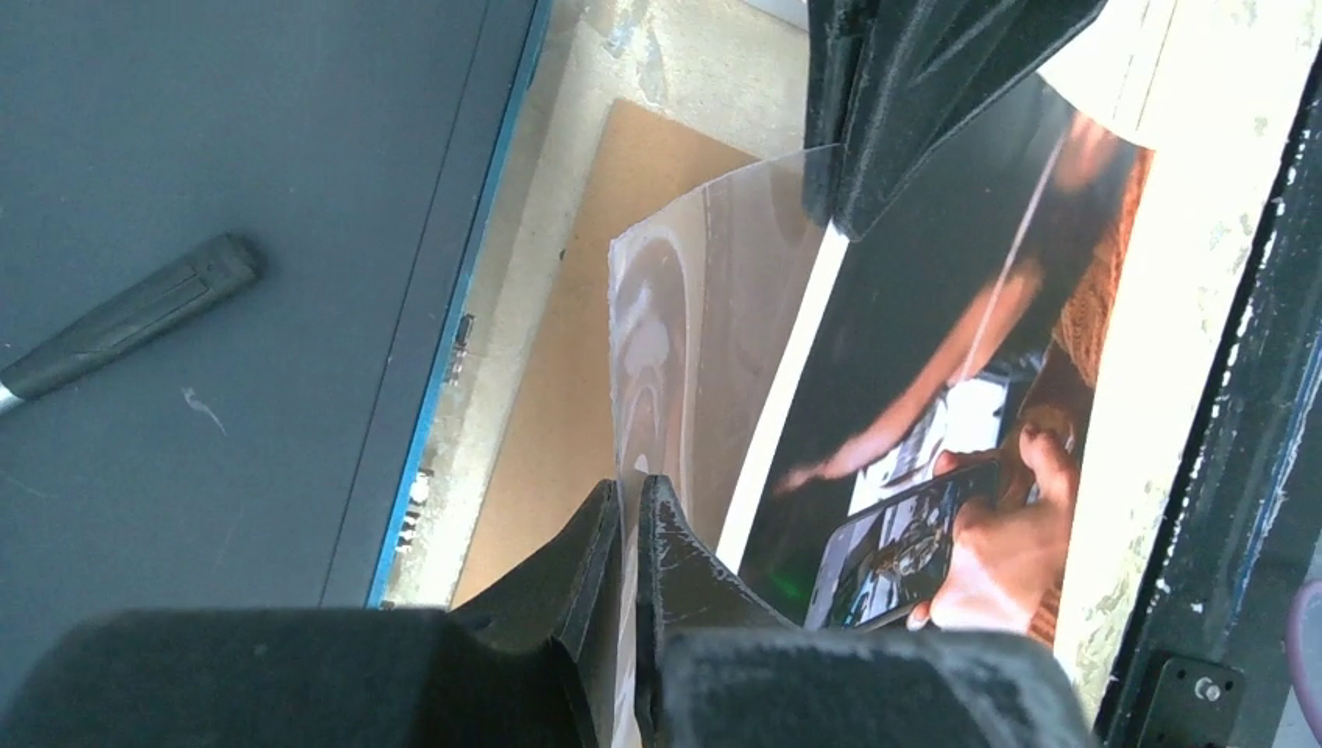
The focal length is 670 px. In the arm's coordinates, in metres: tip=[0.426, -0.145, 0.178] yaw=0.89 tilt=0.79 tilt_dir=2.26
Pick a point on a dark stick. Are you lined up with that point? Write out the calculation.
Dark stick: at (133, 310)
Going straight down, the gripper lands at: (582, 415)
Offset right in the picture ≈ -0.148 m
Offset up in the picture ≈ 0.042 m
Picture right, in the arm's axes = (cos(yaw), sin(yaw)) = (cos(0.89), sin(0.89)) = (0.629, 0.777)
Picture up, in the arm's axes = (-sin(yaw), cos(yaw)) = (-0.777, 0.629)
Move = offset right × picture right + offset up × picture up = -0.148 × (0.629, 0.777) + 0.042 × (-0.777, 0.629) = (-0.126, -0.089) m
Goal = tip + move = (0.426, -0.145) + (-0.126, -0.089) = (0.300, -0.234) m
Length of the move = √((-0.126)² + (-0.089)²) = 0.154 m
Lined up (within 0.02 m)? 0.154 ≥ 0.02, so no
